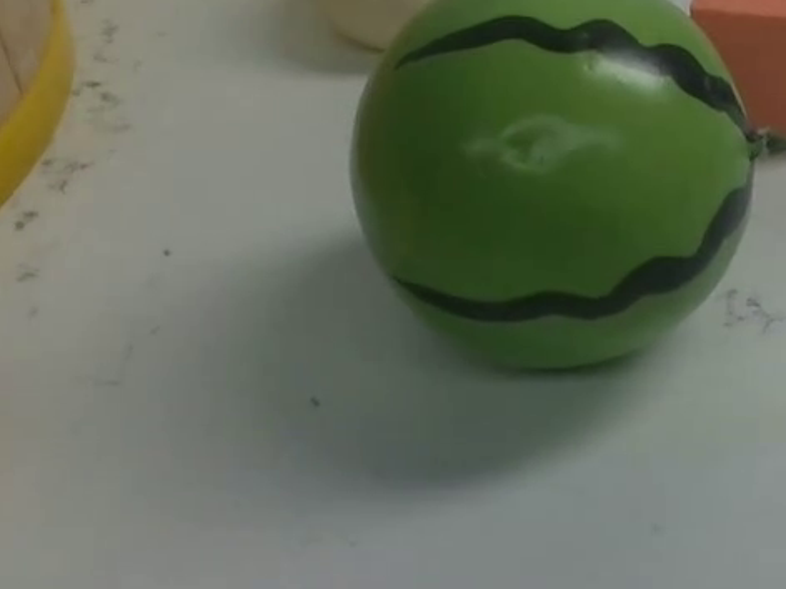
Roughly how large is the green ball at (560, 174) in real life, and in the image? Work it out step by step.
True size ≈ 7.1 cm
Opposite edges: (427, 7), (678, 322)
Apparent size = √((678 - 427)² + (322 - 7)²) = 403 px
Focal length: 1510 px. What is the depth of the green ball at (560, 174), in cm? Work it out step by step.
Distance from the camera = focal length · true size / apparent size = 1510 · 7.1 / 403 = 26.6 cm
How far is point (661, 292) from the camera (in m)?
0.263
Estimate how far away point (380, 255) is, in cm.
27.2
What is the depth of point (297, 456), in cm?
28.7
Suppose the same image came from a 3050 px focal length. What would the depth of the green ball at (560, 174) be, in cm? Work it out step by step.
Distance from the camera = focal length · true size / apparent size = 3050 · 7.1 / 403 = 53.7 cm
